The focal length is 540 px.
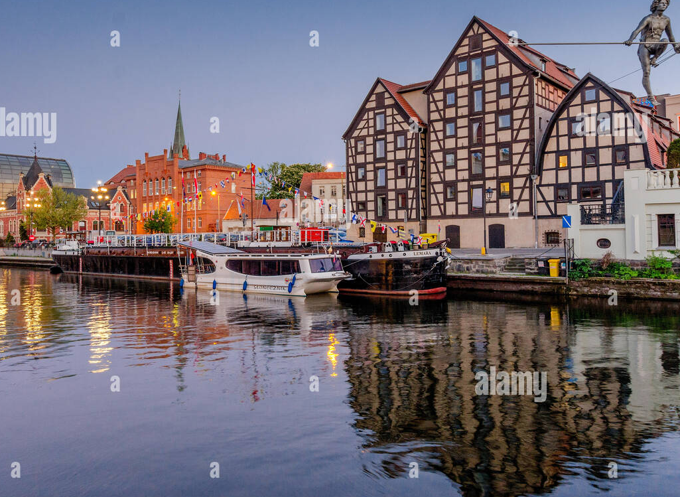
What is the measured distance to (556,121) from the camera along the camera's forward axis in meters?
45.6

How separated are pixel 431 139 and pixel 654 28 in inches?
1728

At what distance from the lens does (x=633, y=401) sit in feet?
41.7

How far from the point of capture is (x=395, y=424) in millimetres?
11178

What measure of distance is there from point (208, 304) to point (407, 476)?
2566 centimetres

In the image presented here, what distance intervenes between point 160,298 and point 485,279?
865 inches

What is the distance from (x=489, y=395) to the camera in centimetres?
1317

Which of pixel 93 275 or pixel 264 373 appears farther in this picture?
pixel 93 275

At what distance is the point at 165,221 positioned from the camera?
7800 centimetres

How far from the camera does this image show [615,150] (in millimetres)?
43469

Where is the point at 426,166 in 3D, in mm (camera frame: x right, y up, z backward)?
(8619, 8205, -54568)

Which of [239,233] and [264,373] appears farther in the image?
[239,233]

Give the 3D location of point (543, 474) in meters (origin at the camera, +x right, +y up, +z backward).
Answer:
(3.18, -3.55, -8.75)

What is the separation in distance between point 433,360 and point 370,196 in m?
40.4

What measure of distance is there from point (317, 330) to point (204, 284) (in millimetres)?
20970

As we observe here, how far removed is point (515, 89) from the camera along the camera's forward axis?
48.2 meters

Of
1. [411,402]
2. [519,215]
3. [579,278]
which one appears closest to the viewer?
[411,402]

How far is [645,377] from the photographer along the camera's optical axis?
14960mm

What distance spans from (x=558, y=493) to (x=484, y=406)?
4.23m

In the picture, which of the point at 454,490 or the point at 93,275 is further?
the point at 93,275

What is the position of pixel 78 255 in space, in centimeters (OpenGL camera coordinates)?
(-3117, -79, -6345)

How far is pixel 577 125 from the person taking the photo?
4462 centimetres

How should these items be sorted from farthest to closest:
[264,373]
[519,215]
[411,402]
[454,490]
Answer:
1. [519,215]
2. [264,373]
3. [411,402]
4. [454,490]
